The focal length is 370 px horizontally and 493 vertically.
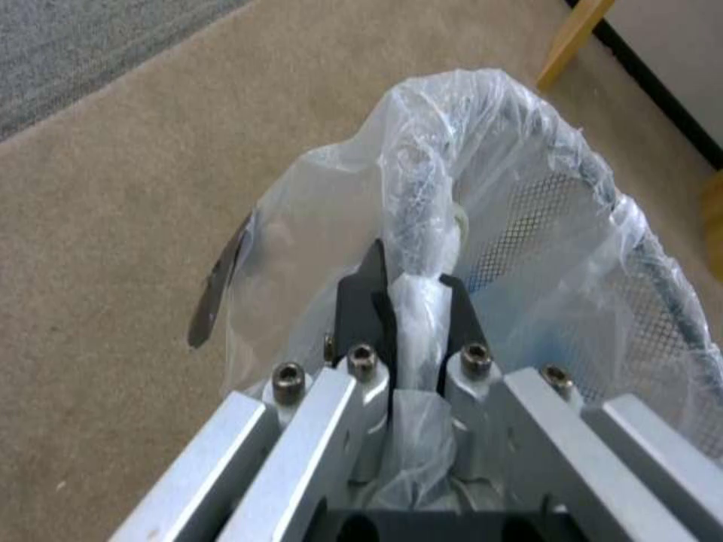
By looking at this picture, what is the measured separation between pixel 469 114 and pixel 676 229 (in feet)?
4.010

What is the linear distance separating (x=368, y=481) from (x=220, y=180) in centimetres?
44.6

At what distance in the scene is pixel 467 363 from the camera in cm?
9.6

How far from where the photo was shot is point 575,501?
0.065 meters

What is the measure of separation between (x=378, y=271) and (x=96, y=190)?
424mm

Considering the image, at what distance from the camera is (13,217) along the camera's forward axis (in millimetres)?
366

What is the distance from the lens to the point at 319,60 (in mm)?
646

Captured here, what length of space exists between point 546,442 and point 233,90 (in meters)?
0.573

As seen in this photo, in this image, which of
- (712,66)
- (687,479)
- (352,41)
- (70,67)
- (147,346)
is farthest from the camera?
(712,66)

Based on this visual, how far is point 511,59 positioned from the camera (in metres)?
0.972

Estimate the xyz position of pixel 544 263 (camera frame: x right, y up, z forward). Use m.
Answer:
(0.105, 0.005, 0.209)

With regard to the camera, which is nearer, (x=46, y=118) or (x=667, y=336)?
(x=667, y=336)

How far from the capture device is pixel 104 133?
0.436 meters

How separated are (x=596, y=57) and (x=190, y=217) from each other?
1424 millimetres

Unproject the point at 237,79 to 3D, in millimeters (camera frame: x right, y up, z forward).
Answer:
(-189, 224, 553)

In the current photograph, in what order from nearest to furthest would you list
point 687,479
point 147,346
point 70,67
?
point 687,479 < point 147,346 < point 70,67

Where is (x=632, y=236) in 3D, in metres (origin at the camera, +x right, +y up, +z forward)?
(0.141, 0.015, 0.187)

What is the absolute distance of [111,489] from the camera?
12.70 inches

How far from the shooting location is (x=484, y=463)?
9.3 cm

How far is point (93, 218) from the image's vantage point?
0.397 metres

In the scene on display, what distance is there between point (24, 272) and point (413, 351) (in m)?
0.428

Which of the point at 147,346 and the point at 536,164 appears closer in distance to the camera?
the point at 536,164

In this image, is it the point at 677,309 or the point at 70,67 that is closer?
the point at 677,309
